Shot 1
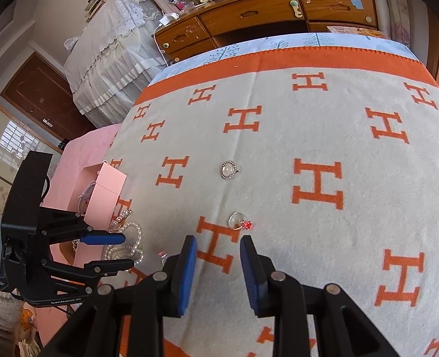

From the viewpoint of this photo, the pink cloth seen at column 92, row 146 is 85.3 centimeters away.
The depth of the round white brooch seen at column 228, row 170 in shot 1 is 19.6 centimeters.
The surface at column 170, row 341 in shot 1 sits 13.1 centimeters from the camera.
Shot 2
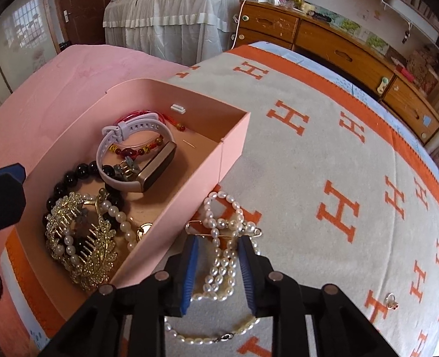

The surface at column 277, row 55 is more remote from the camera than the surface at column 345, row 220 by 17.6 centimeters.
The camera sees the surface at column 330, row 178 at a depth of 16.0 centimeters.
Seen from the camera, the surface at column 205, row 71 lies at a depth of 24.4 centimeters.
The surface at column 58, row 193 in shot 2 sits 12.4 centimeters from the camera.
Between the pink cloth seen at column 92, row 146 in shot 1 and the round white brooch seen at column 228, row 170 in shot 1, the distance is 98.5 centimeters.
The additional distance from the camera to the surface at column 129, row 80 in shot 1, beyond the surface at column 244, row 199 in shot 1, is 93.6 centimeters.
